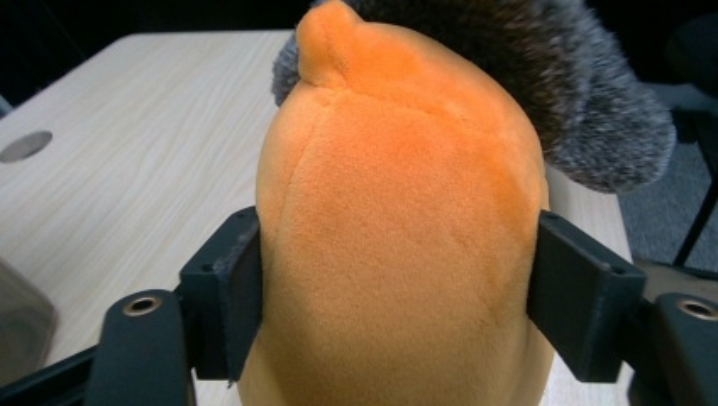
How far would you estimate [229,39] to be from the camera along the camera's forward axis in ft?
1.557

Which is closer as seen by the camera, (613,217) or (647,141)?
(647,141)

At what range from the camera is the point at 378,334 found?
0.075 meters

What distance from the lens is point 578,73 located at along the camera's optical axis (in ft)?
0.364

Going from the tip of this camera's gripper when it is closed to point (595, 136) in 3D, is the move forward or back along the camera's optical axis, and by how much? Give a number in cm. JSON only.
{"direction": "forward", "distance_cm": 2.3}

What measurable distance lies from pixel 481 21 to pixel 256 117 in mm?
273

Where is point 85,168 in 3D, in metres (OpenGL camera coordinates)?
(-0.245, 0.031, -0.326)

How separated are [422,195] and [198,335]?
0.170 ft

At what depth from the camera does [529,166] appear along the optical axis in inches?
3.32

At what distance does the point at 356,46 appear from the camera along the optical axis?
81mm

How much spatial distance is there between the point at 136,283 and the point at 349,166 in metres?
0.216

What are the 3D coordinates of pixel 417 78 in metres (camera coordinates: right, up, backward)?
(0.013, 0.028, -0.083)

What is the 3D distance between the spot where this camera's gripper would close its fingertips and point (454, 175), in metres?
0.037

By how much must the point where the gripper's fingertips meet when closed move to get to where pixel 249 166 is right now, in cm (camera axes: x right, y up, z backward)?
(-9.8, 3.7, -18.3)

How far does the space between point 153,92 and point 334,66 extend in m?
0.403

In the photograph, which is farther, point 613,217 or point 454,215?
point 613,217

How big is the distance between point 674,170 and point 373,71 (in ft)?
4.366

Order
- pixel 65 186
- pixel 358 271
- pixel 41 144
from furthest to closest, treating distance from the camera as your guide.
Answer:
pixel 41 144
pixel 65 186
pixel 358 271

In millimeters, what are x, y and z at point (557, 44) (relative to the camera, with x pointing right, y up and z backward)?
(58, 46, -107)

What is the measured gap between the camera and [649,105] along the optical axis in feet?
0.440

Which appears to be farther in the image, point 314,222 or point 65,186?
point 65,186

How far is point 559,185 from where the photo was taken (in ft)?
0.790

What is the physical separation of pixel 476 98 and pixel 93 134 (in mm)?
405

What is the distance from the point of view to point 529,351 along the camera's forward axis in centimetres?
8.6

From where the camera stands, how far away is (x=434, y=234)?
0.078m

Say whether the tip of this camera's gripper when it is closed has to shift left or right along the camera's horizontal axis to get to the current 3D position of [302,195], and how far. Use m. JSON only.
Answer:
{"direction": "left", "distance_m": 0.022}

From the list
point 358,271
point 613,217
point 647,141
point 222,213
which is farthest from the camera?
point 222,213
